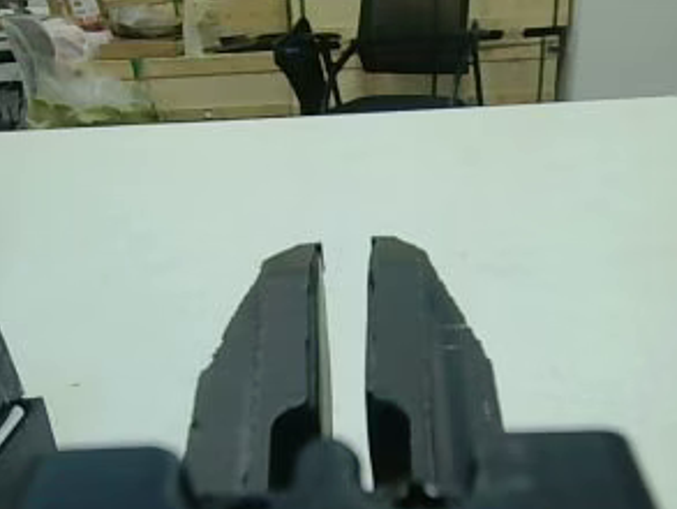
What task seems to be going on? None yet; the gripper seems idle.
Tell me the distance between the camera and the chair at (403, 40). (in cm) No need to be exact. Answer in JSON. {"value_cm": 256}
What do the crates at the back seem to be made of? Light-coloured wood.
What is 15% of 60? 15% of 60 is 9.
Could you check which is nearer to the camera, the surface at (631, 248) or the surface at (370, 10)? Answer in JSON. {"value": "surface at (631, 248)"}
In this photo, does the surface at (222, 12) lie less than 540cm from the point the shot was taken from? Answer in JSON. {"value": true}
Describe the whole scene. A dark two-fingered gripper points out over a mostly bare white table, with nothing between its fingers. Part of a dark object shows at the left edge. Behind the table are a black chair, pale wooden boards and some clear plastic wrapping.
